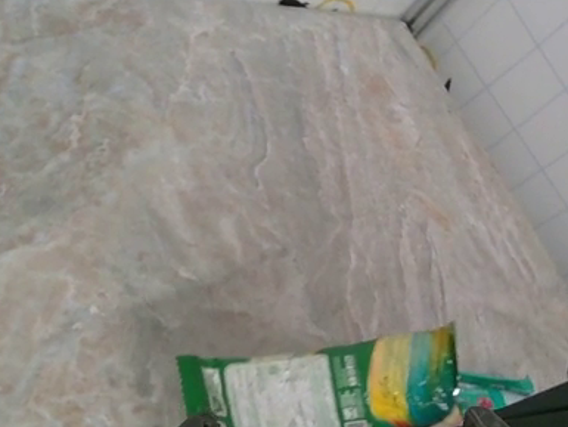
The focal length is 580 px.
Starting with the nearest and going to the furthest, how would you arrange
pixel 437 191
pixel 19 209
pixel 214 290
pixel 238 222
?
pixel 19 209
pixel 214 290
pixel 238 222
pixel 437 191

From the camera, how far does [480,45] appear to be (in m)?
0.838

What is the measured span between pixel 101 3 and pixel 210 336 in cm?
32.3

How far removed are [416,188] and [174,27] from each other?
307 millimetres

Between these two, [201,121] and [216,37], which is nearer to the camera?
[201,121]

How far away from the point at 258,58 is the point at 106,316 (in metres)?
0.340

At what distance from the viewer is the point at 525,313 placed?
64.1 centimetres

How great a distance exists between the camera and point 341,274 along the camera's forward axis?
1.720 ft

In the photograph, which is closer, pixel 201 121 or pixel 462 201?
pixel 201 121

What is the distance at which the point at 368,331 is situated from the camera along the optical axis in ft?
1.660

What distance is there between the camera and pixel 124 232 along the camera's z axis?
43.5 centimetres

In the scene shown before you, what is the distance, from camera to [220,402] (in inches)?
12.62

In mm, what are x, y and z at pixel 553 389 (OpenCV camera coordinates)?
(148, 96, 300)

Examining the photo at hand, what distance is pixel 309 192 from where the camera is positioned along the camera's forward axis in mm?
557

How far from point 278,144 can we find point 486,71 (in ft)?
1.404

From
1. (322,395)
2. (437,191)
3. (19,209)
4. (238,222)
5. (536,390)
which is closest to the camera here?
(322,395)

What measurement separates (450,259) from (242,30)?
334 millimetres

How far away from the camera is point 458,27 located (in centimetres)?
86.0

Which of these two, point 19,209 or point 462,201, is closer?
point 19,209

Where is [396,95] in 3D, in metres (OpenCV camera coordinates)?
(0.143, -0.149, 0.732)

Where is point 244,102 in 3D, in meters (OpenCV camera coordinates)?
(-0.038, -0.108, 0.576)

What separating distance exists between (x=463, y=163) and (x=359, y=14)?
0.873 feet

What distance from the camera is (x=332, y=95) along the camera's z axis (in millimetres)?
660
